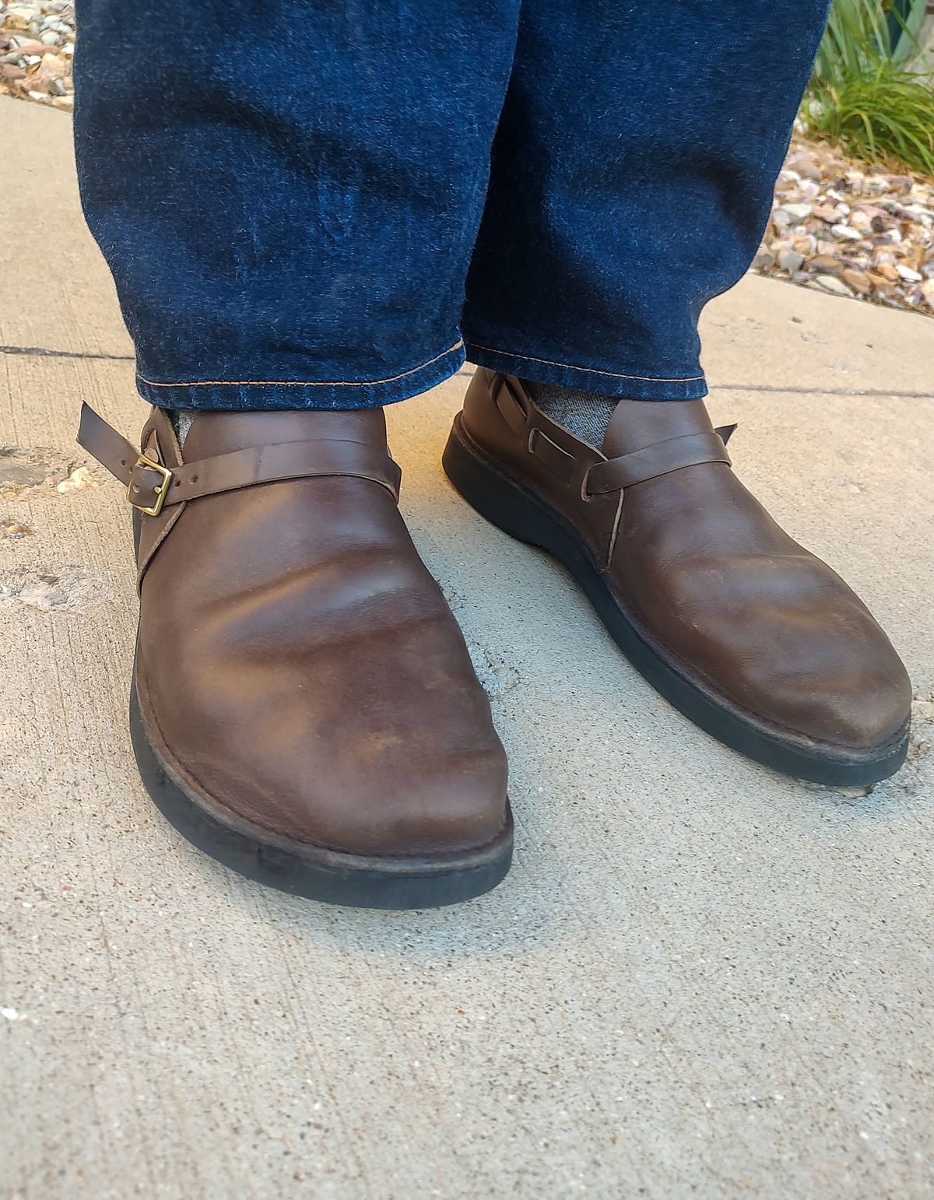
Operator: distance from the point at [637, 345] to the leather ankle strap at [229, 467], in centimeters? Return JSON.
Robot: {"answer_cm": 18.6}
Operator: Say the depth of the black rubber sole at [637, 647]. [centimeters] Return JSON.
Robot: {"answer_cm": 55.0}
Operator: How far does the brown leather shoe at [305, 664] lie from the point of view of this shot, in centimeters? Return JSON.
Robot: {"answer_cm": 44.1}
